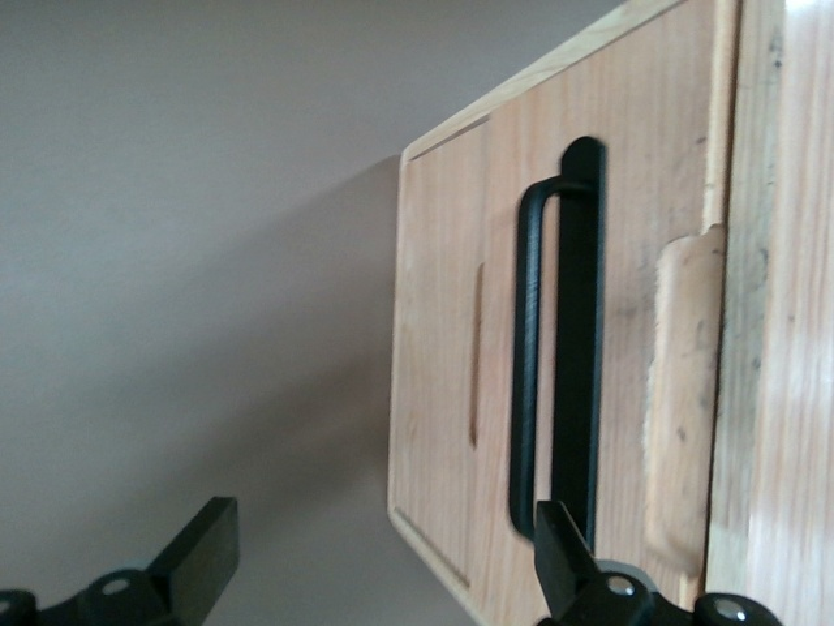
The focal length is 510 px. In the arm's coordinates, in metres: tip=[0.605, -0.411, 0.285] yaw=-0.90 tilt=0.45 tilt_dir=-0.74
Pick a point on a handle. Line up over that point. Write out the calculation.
Handle: at (562, 338)
Spot straight below the gripper: (258, 355)
Offset right in the image ≈ 0.101 m
Offset up in the image ≈ 0.036 m
Image right, in the arm's axes = (cos(yaw), sin(yaw)) = (cos(-0.90), sin(-0.90)) = (0.622, -0.783)
Image up, in the arm's axes = (-sin(yaw), cos(yaw)) = (0.783, 0.622)
Move = offset right · image right + offset up · image up = 0.101 · (0.622, -0.783) + 0.036 · (0.783, 0.622) = (0.091, -0.057) m
Goal = tip + move = (0.605, -0.411) + (0.091, -0.057) = (0.696, -0.468) m
Length of the move = √(0.091² + (-0.057)²) = 0.107 m
Lined up before moving (within 0.02 m)? 0.107 ≥ 0.02, so no
